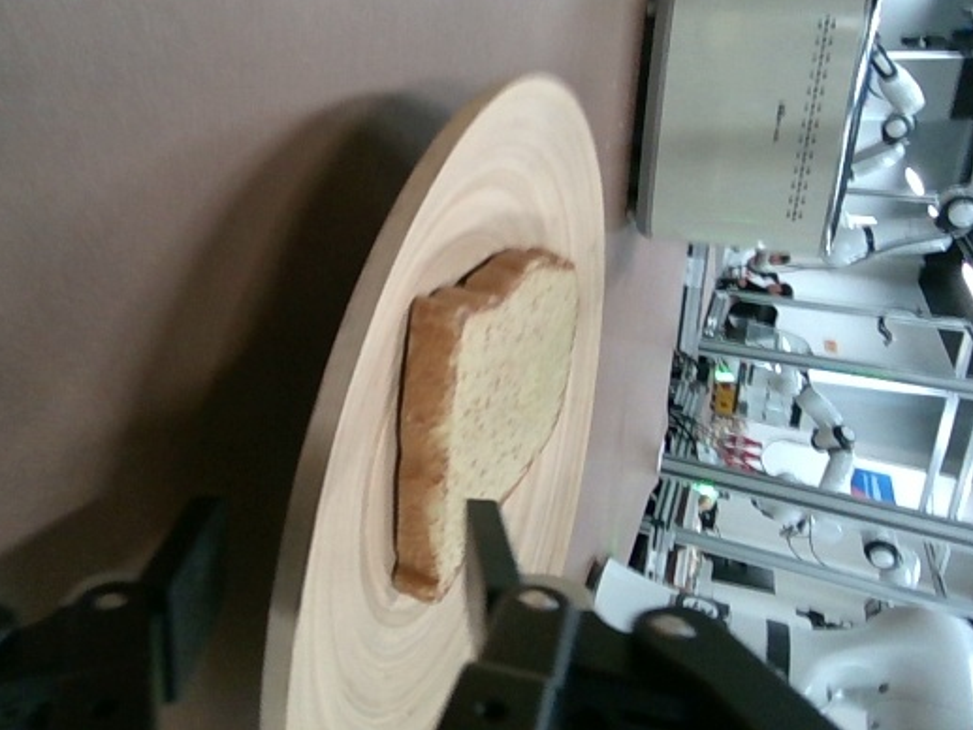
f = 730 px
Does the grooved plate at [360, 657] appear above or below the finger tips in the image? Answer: below
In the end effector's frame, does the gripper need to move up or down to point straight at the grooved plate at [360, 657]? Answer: down
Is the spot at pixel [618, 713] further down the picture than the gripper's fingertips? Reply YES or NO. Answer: YES
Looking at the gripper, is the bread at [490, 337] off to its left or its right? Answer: right
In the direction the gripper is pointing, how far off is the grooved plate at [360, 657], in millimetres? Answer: 62 mm
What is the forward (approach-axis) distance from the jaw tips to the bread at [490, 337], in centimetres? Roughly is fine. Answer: 9 cm
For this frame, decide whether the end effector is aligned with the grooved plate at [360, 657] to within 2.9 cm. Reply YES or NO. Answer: NO
